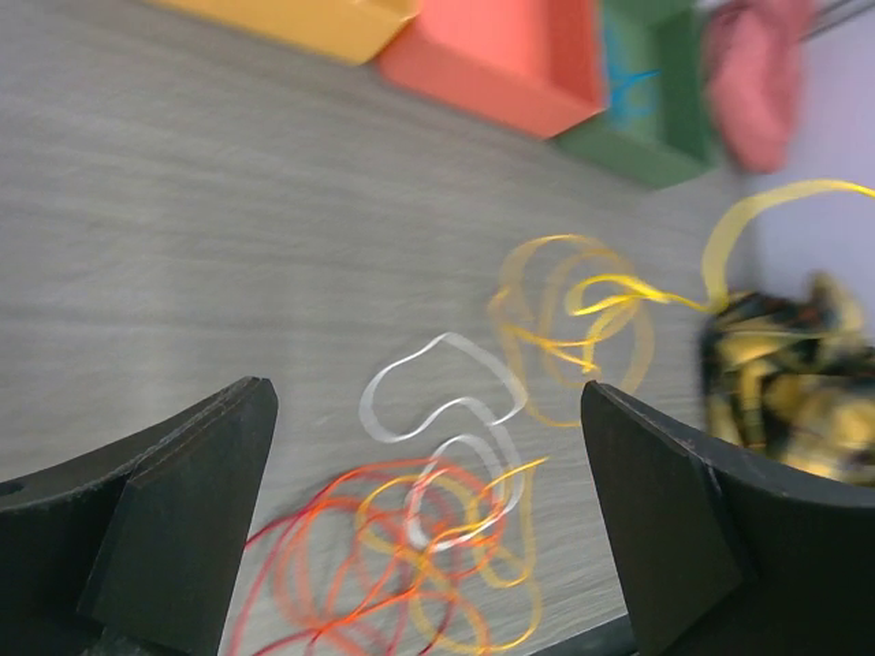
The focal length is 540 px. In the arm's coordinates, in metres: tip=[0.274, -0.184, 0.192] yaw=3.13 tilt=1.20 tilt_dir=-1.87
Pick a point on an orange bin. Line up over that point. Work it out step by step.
Orange bin: pixel (484, 40)
Going straight down, the gripper lands at: (233, 423)
Gap right in the image ≈ 0.172 m
Gap up in the image ≈ 0.320 m
Image right, in the arm's axes = (cos(yaw), sin(yaw)) = (cos(3.13), sin(3.13)) = (-1.000, 0.012)
Image up, in the arm's axes = (-sin(yaw), cos(yaw)) = (-0.012, -1.000)
Move = gap right × image right + gap up × image up = 0.172 × (-1.000, 0.012) + 0.320 × (-0.012, -1.000) = (-0.176, -0.318) m
Target = tip + move = (0.274, -0.184) + (-0.176, -0.318) = (0.098, -0.502) m
Distance to move = √((-0.176)² + (-0.318)²) = 0.363 m
Lined up before the move (within 0.02 m)? 0.363 ≥ 0.02, so no
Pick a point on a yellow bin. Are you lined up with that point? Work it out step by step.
Yellow bin: pixel (350, 30)
Going straight down, the gripper lands at: (233, 423)
Gap right in the image ≈ 0.037 m
Gap up in the image ≈ 0.236 m
Image right, in the arm's axes = (cos(yaw), sin(yaw)) = (cos(3.13), sin(3.13)) = (-1.000, 0.012)
Image up, in the arm's axes = (-sin(yaw), cos(yaw)) = (-0.012, -1.000)
Move = gap right × image right + gap up × image up = 0.037 × (-1.000, 0.012) + 0.236 × (-0.012, -1.000) = (-0.040, -0.236) m
Target = tip + move = (0.274, -0.184) + (-0.040, -0.236) = (0.234, -0.420) m
Distance to move = √((-0.040)² + (-0.236)²) = 0.239 m
Lined up (within 0.02 m)? 0.239 ≥ 0.02, so no
